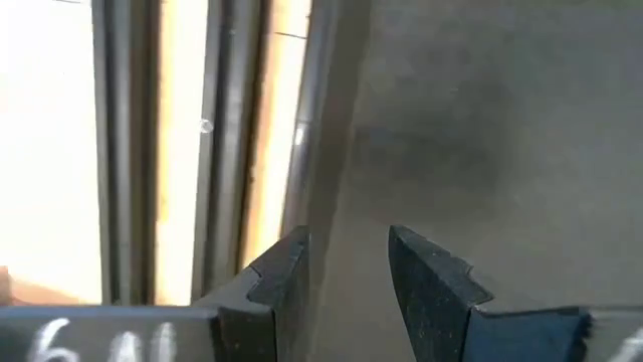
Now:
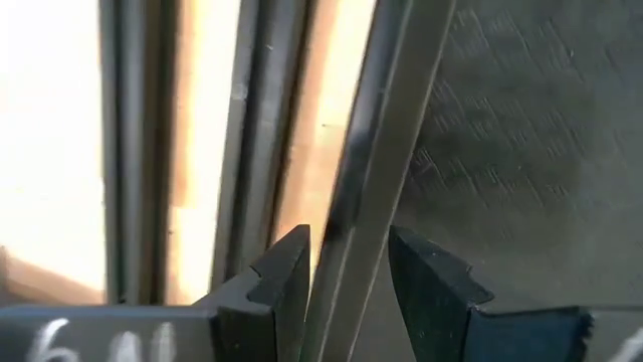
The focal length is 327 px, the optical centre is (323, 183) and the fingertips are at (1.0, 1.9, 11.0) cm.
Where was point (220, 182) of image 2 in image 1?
[196, 197]
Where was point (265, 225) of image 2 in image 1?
[234, 238]
